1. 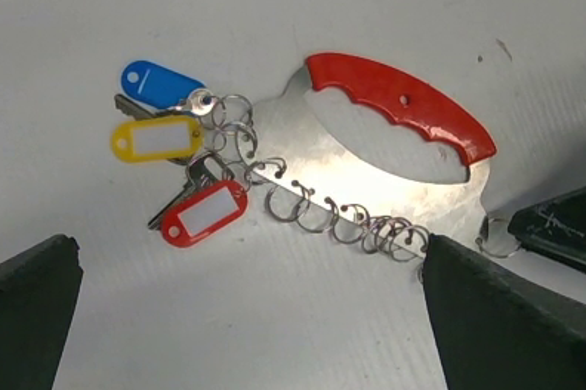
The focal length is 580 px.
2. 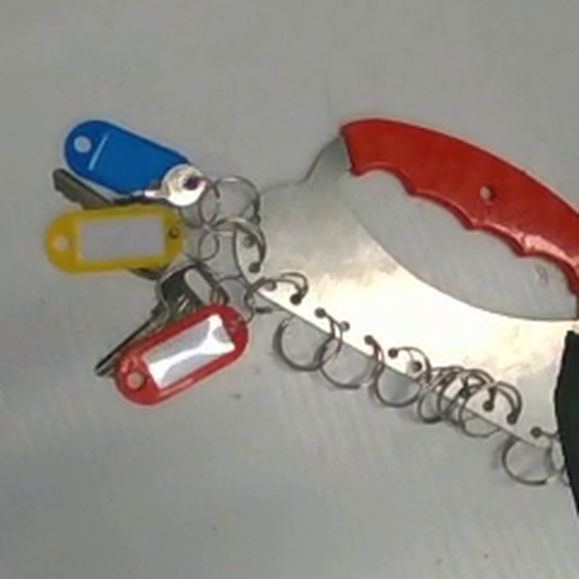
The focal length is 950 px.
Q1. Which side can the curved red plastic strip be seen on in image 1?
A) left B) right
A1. B) right

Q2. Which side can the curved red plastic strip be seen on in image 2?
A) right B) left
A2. A) right

